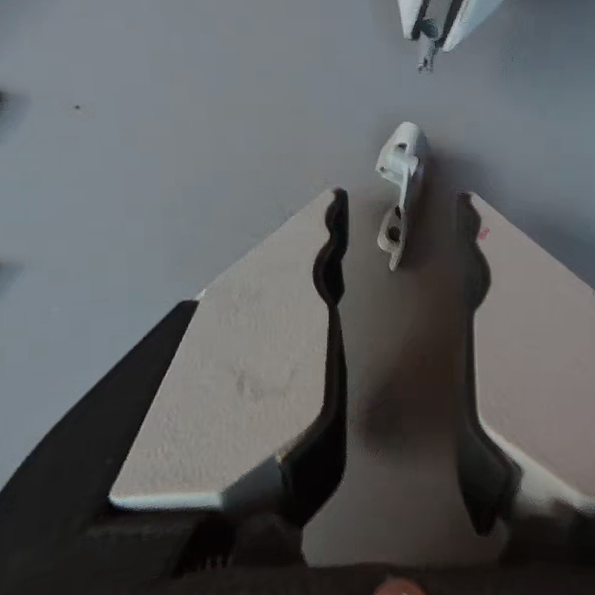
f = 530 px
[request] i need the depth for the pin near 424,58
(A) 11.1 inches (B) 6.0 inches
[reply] B
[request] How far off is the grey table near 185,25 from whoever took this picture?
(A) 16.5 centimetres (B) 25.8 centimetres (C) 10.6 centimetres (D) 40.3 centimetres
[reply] A
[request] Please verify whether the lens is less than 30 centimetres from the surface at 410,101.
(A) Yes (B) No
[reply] A
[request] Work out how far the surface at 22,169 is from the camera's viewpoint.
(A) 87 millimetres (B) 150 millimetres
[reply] B
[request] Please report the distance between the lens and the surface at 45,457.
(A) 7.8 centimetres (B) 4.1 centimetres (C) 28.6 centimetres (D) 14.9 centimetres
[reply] A
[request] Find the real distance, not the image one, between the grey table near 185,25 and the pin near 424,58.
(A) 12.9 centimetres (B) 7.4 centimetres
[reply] B
